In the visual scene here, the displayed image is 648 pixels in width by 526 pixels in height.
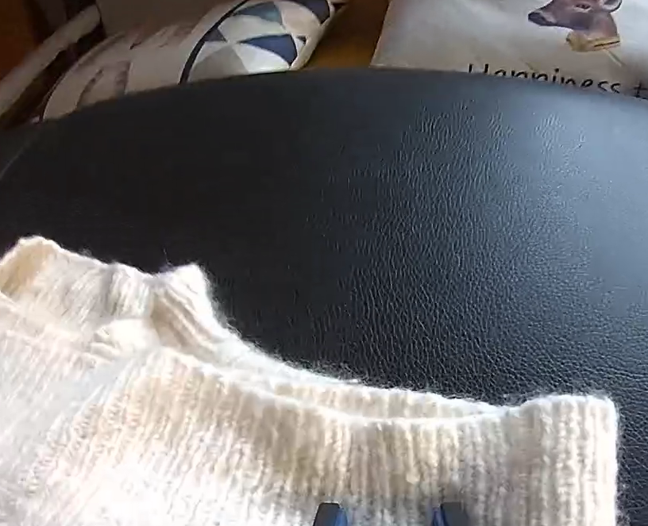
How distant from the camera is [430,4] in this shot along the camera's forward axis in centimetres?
51.3

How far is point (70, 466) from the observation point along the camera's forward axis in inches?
5.22

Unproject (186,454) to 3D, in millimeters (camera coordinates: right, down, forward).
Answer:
(-42, 54, 134)

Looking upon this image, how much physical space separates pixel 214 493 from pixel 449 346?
0.302 feet

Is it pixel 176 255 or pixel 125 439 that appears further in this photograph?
pixel 176 255

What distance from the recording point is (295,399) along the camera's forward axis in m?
0.137

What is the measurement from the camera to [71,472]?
5.16 inches

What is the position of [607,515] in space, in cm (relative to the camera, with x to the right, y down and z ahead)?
(6.4, 5.4, 8.6)

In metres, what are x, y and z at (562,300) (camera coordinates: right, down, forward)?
(0.088, 0.011, 0.169)

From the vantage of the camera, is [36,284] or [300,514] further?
[36,284]

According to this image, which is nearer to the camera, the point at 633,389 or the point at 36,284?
the point at 633,389

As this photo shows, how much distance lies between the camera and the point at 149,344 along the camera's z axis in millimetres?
169

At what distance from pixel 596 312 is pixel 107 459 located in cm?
17.7

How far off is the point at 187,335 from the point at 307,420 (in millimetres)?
60

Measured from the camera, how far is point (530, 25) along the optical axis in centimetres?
46.6

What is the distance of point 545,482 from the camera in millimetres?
95

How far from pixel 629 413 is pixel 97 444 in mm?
174

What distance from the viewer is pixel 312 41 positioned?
647mm

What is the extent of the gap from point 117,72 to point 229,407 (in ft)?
2.136

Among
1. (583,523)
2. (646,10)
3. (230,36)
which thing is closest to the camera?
(583,523)

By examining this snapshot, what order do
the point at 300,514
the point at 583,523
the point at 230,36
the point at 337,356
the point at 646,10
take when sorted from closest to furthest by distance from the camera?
1. the point at 583,523
2. the point at 300,514
3. the point at 337,356
4. the point at 646,10
5. the point at 230,36

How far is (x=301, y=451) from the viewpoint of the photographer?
12.7 centimetres

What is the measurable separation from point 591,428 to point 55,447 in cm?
16.0
